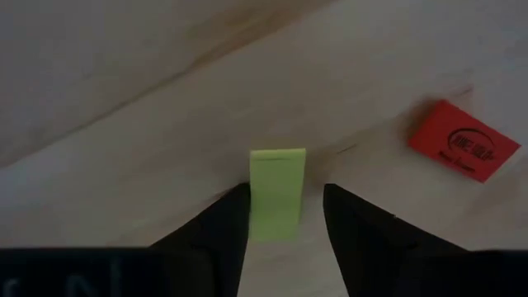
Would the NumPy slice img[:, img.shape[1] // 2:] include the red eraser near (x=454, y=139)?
yes

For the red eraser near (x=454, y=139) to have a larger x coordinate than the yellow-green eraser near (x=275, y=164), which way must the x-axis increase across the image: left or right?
right

